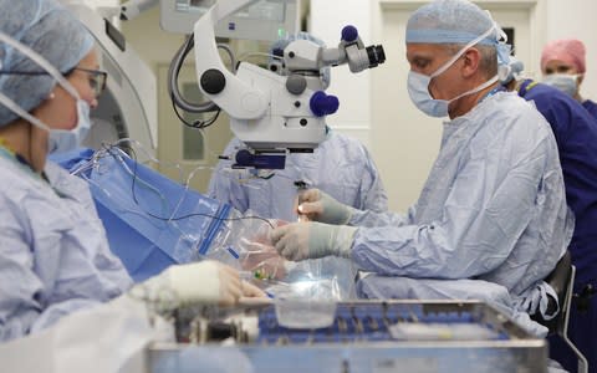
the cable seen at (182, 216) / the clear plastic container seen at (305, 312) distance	0.71 metres
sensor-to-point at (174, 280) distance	1.57 metres
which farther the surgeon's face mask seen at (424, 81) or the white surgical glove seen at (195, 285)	the surgeon's face mask
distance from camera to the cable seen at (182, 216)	2.23 metres
